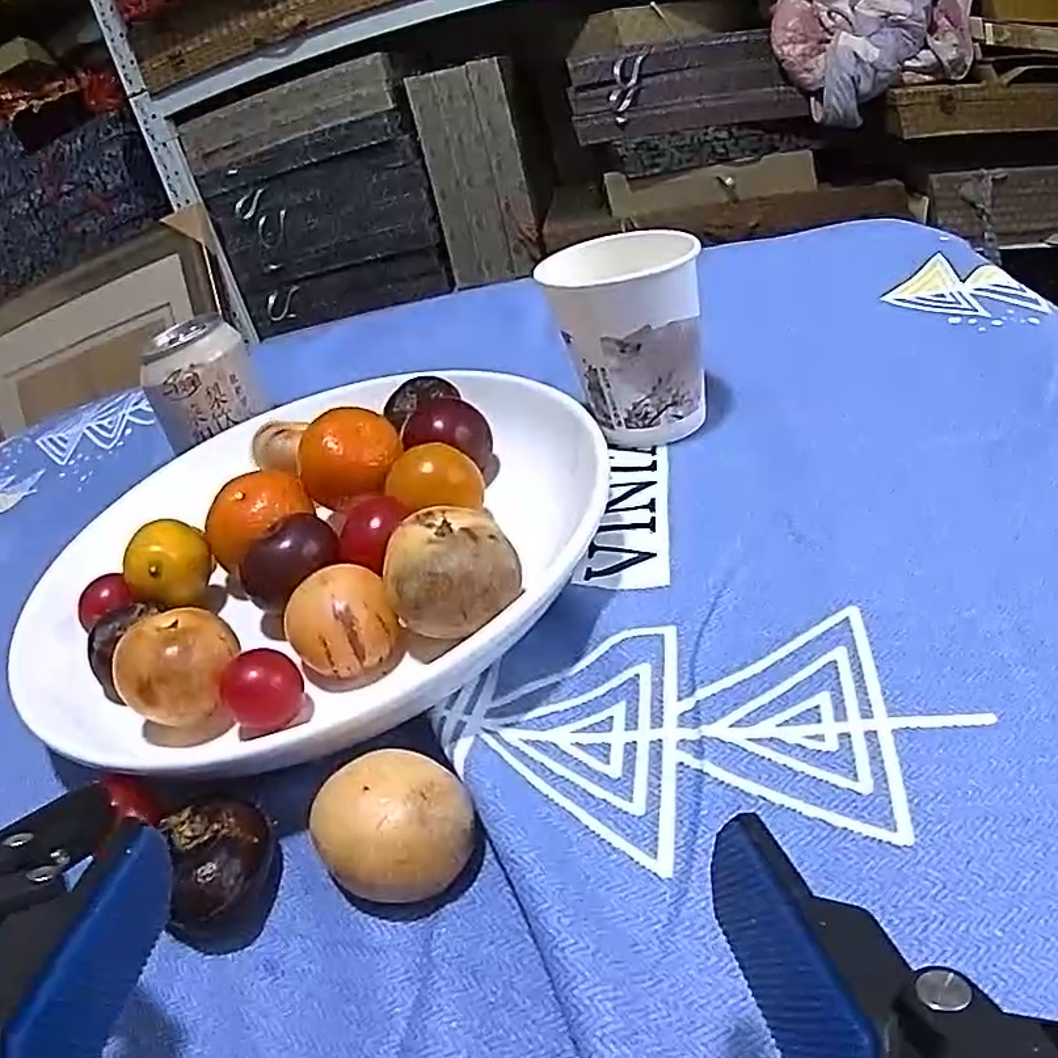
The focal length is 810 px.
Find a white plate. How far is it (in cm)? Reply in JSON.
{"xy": [544, 501], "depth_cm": 31.1}
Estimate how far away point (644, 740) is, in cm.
22.2
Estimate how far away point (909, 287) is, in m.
0.395
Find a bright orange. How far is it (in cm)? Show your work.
Position in the image: (348, 447)
Edges: (300, 473), (396, 432)
Size in the image = √((396 - 300)² + (473 - 432)²) = 104 px
True size ≈ 4.3 cm
Distance = focal length · true size / size in the image = 810 · 4.3 / 104 = 33.5 cm
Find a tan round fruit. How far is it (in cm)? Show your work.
Position in the image: (391, 826)
Edges: (338, 770), (451, 883)
Size in the image = √((451 - 338)² + (883 - 770)²) = 160 px
True size ≈ 4.1 cm
Distance = focal length · true size / size in the image = 810 · 4.1 / 160 = 20.8 cm
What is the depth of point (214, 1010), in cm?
19.1
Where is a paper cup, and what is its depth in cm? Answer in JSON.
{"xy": [624, 299], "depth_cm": 29.8}
